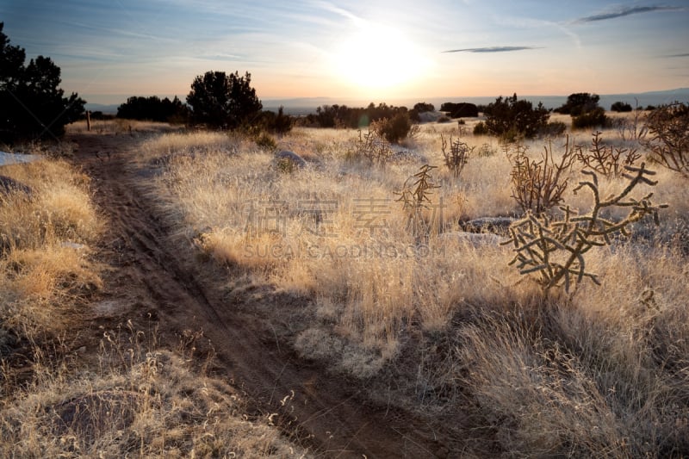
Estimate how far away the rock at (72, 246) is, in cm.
599.2
